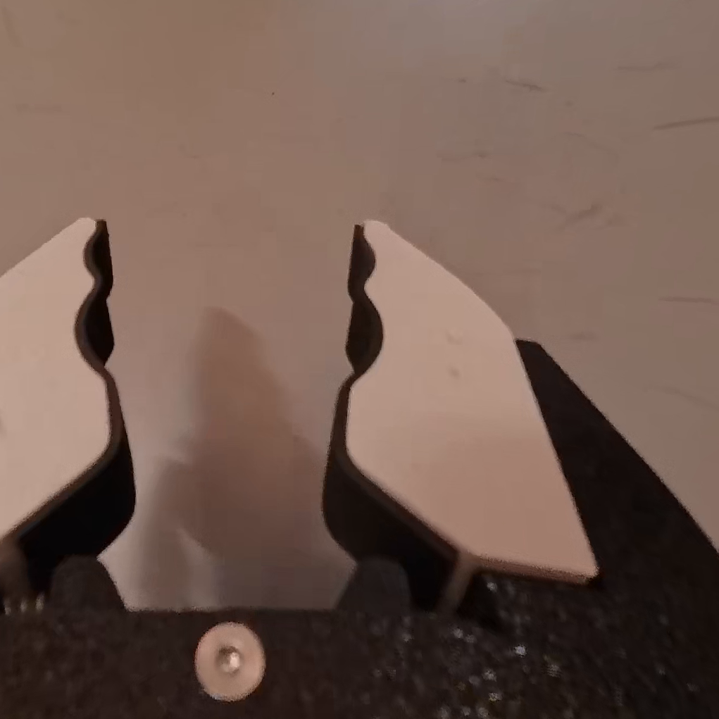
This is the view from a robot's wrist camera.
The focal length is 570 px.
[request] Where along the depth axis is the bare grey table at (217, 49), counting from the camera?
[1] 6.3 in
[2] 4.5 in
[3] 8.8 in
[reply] 3
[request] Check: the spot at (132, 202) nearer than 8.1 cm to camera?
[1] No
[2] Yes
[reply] 1
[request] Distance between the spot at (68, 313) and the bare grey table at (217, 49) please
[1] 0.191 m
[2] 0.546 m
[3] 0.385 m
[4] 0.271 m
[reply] 1
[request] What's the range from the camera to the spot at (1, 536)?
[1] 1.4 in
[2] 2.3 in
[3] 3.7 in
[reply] 2
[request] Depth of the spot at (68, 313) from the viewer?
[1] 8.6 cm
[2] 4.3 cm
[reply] 1
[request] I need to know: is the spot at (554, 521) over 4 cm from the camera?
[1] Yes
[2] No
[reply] 1
